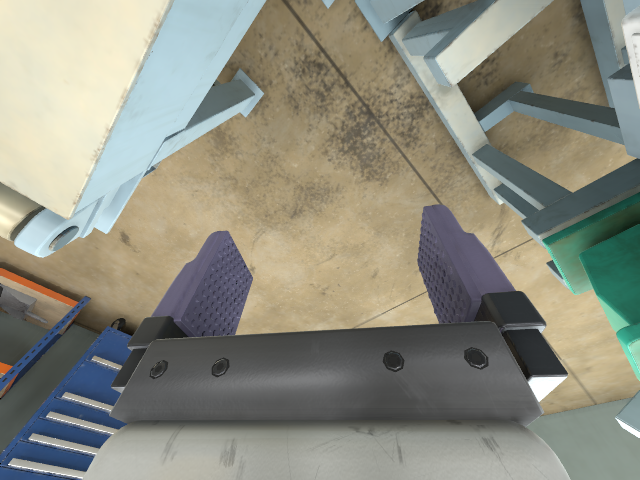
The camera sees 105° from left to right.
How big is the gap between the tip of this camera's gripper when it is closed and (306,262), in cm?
131.1

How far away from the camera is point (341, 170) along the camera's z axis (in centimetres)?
109.7

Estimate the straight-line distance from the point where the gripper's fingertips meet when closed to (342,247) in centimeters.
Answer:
123.2

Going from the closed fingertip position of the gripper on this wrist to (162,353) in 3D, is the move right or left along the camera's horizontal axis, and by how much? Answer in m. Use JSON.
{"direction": "left", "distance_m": 0.048}

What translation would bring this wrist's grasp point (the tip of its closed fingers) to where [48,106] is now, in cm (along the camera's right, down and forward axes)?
(-26.4, -13.2, 10.6)

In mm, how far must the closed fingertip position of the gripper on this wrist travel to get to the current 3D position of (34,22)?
304

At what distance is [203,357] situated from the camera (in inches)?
2.61

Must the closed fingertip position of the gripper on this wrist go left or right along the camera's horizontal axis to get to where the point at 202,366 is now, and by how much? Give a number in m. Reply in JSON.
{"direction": "left", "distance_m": 0.034}

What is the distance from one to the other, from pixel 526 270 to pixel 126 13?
1827 millimetres

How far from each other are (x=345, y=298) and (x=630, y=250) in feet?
4.117

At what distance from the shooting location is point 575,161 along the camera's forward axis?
3.393ft

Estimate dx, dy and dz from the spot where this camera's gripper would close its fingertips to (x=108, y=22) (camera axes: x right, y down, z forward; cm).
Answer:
(-17.3, -17.8, 6.7)

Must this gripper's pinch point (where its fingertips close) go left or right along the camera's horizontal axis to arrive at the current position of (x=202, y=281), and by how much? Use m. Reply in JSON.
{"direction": "left", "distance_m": 0.051}

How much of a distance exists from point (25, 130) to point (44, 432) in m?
1.851

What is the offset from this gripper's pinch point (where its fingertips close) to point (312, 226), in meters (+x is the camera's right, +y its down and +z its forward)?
(-0.042, -0.074, 1.151)

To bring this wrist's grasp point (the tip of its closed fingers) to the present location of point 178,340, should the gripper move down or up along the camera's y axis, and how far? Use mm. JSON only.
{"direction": "down", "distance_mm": 26}

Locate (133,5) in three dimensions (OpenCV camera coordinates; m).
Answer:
(-0.145, -0.182, 0.192)

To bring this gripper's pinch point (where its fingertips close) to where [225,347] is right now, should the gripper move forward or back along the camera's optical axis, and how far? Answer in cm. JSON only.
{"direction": "back", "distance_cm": 6.4}

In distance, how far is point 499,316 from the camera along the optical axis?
2.60 inches

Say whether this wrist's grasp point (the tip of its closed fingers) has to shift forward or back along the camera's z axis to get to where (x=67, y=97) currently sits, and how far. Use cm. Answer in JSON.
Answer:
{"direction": "forward", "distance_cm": 10.1}
